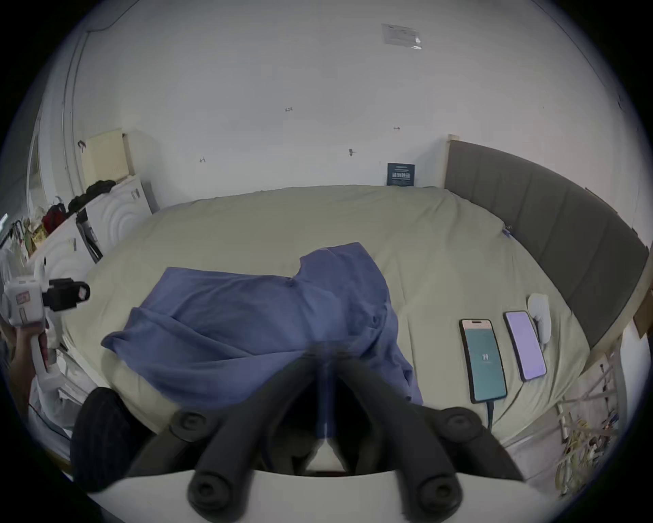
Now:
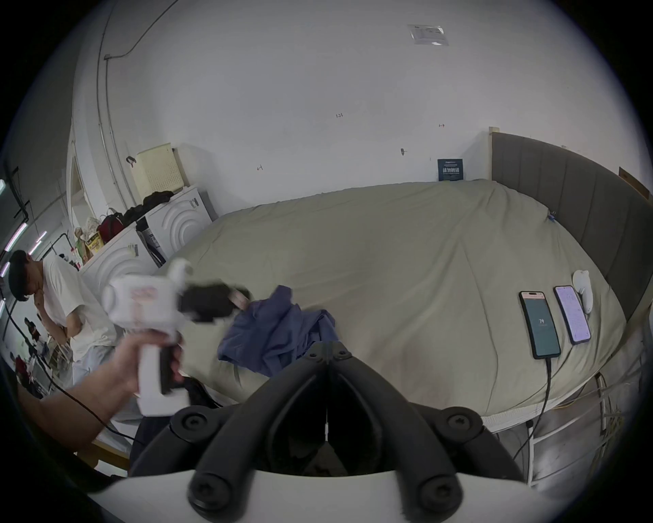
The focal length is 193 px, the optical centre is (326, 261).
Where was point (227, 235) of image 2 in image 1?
[159, 232]
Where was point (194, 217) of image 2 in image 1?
[133, 209]
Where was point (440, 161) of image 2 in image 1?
[390, 165]
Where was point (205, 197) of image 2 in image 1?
[148, 188]
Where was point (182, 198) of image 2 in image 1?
[124, 188]
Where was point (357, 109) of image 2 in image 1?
[309, 104]
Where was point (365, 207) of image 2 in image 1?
[299, 209]
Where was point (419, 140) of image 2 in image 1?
[370, 141]
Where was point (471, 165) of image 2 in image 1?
[423, 172]
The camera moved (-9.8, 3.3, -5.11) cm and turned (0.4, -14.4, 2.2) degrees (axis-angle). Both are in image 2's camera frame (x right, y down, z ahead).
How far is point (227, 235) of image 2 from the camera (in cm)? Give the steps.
Same point in image 1: (159, 232)
Lens distortion: too large to triangulate
Estimated depth ≈ 96.1 cm
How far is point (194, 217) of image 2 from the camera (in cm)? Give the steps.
Same point in image 1: (133, 209)
Lens distortion: too large to triangulate
Estimated depth ≈ 131.2 cm
